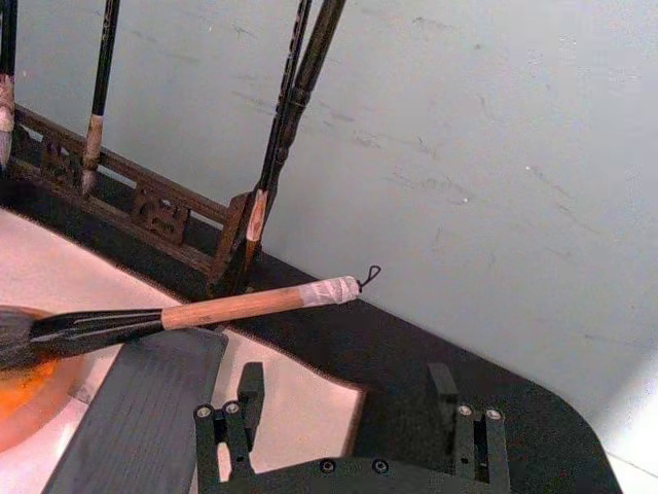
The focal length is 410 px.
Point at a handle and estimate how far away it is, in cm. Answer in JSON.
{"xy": [336, 290], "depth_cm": 23.3}
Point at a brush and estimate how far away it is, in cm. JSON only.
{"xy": [95, 133], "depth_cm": 29.7}
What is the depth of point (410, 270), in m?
0.453
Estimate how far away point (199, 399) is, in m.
0.231
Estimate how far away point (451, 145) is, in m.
0.396
